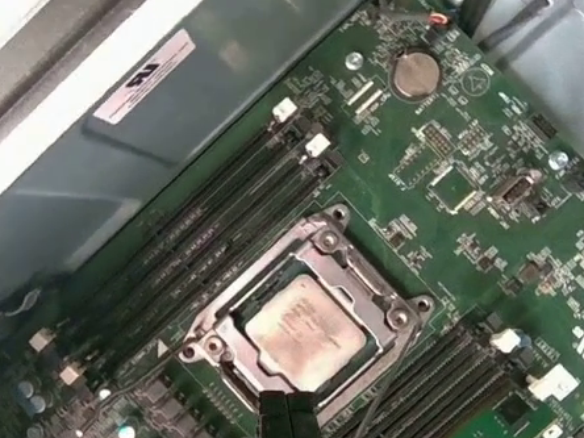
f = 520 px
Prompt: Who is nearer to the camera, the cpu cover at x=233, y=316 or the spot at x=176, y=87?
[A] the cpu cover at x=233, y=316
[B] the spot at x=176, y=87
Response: B

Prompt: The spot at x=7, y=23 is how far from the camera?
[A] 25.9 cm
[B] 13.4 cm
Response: A

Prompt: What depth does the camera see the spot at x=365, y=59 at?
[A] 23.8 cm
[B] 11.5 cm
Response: A

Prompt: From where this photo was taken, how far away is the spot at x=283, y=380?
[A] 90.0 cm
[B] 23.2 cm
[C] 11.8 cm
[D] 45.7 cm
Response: B

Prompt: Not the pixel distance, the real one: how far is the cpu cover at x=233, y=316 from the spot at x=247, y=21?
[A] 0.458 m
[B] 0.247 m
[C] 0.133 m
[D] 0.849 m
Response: C

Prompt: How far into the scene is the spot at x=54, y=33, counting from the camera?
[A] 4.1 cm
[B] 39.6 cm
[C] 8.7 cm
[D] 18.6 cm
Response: C

